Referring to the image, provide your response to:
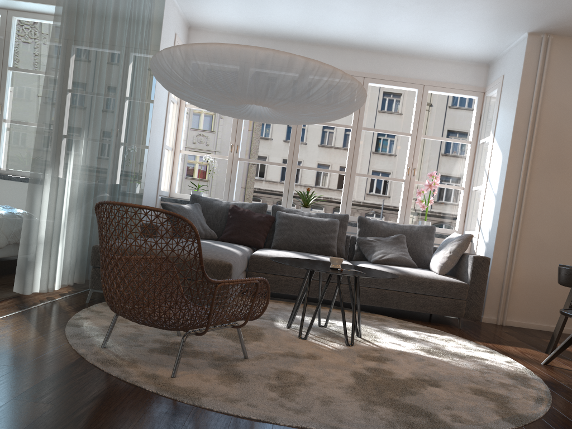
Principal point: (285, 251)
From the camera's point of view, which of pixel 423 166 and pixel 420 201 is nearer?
pixel 420 201

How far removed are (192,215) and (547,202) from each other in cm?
343

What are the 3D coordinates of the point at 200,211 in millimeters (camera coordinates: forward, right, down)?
(5031, -868, -404)

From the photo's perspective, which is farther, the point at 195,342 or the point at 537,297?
the point at 537,297

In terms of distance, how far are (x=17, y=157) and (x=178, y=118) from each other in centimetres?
327

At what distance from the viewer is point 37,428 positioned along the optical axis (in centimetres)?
152

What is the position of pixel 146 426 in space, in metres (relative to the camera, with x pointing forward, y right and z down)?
(1.63, -0.46, 0.58)

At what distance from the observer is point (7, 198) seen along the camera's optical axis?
8.60 feet

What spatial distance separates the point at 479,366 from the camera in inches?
118

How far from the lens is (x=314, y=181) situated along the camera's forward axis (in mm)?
60387

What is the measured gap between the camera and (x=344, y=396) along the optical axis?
2.14 m

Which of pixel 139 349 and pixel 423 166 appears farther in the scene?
pixel 423 166

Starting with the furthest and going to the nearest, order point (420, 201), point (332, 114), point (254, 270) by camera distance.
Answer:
point (420, 201)
point (254, 270)
point (332, 114)

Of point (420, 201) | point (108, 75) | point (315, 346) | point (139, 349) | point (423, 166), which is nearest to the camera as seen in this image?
point (139, 349)

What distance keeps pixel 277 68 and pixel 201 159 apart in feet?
203

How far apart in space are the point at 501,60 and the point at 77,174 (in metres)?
4.45

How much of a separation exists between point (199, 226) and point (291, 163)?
151 cm

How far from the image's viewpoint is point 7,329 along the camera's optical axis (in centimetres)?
250

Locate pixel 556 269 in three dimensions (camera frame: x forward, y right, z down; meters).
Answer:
(4.79, 2.62, 0.17)

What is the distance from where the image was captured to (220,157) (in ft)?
18.9

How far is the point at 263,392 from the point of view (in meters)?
2.06

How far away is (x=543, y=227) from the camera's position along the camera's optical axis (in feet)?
15.7

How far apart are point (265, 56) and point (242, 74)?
0.18 m
